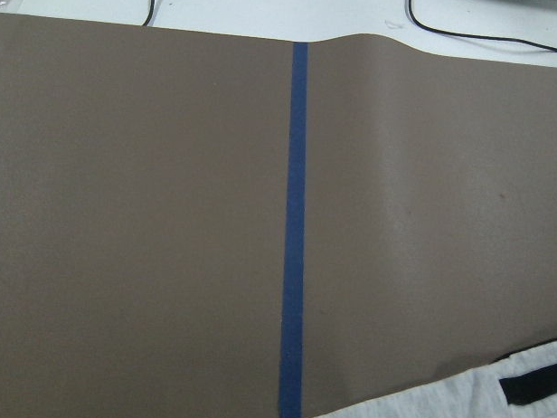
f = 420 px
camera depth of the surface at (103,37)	28.9 centimetres
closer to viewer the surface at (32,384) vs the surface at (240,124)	The surface at (32,384)
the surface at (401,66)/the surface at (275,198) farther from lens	The surface at (401,66)
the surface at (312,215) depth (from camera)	23.1 centimetres
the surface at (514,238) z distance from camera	23.3 centimetres
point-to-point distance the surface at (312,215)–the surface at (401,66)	13.8 centimetres
